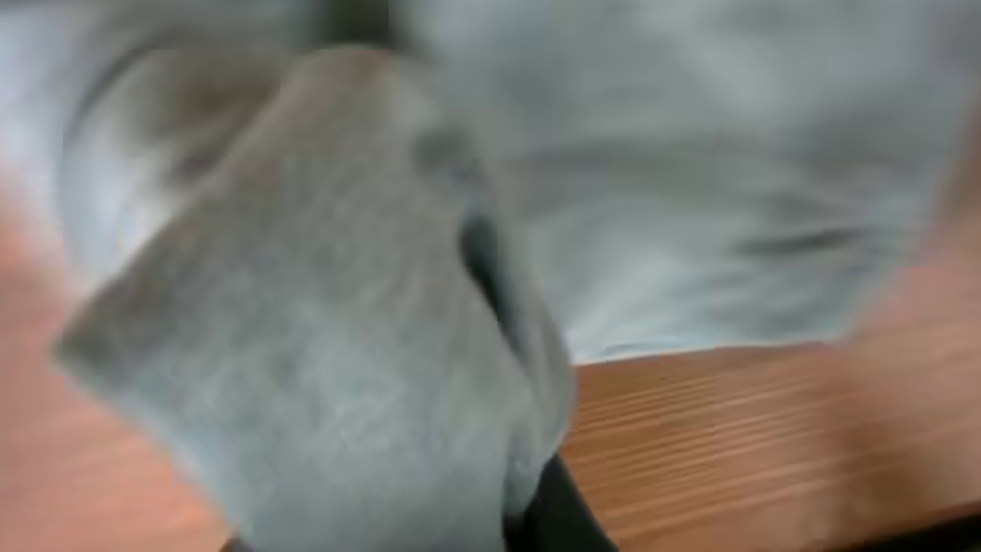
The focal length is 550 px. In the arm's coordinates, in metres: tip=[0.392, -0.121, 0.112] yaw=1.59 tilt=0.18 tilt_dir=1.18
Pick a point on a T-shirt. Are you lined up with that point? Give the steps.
T-shirt: at (635, 143)
Going straight down, the gripper lands at: (441, 177)
Error right in the picture ≈ 0.070 m
Error up in the picture ≈ 0.010 m
Picture right, in the arm's axes = (cos(yaw), sin(yaw)) = (cos(1.59), sin(1.59)) = (-0.019, 1.000)
Picture up, in the arm's axes = (-sin(yaw), cos(yaw)) = (-1.000, -0.019)
Move = error right * picture right + error up * picture up = 0.070 * (-0.019, 1.000) + 0.010 * (-1.000, -0.019) = (-0.011, 0.070) m
Target = tip + move = (0.392, -0.121) + (-0.011, 0.070) = (0.381, -0.051) m
Distance to move = sqrt((-0.011)^2 + 0.070^2) = 0.071 m
Lined up (within 0.02 m)? 0.071 >= 0.02, so no
